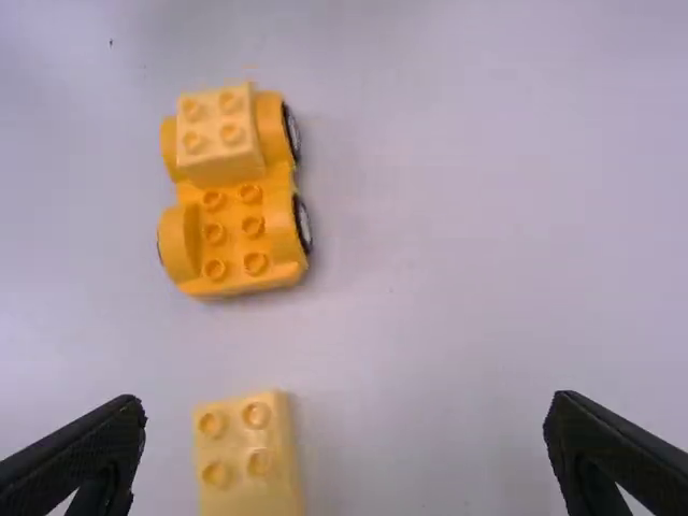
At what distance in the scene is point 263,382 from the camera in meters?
0.18

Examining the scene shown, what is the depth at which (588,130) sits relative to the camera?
0.20 metres

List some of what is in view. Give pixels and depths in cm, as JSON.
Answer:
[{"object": "pale yellow block", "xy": [218, 144], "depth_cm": 17.2}, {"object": "yellow brick", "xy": [247, 466], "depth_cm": 14.7}]

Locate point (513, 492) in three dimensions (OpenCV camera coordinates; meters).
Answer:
(0.062, 0.084, 0.153)

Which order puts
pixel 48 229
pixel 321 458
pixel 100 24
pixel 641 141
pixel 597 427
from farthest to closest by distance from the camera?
1. pixel 100 24
2. pixel 48 229
3. pixel 641 141
4. pixel 321 458
5. pixel 597 427

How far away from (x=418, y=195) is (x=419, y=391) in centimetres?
8.8

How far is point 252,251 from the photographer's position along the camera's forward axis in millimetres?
170

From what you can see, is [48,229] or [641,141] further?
[48,229]

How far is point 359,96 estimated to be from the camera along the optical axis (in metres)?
0.22

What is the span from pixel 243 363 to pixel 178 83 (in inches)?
6.51

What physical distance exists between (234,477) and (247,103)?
14.7cm

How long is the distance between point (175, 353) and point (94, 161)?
12.1 centimetres

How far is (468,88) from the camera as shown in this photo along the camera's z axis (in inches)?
8.44

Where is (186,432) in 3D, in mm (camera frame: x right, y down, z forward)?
(-66, 71, 174)

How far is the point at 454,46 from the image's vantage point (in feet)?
0.74

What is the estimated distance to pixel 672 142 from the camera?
19.2 centimetres

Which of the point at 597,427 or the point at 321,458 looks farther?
the point at 321,458

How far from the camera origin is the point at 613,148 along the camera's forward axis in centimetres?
19.4
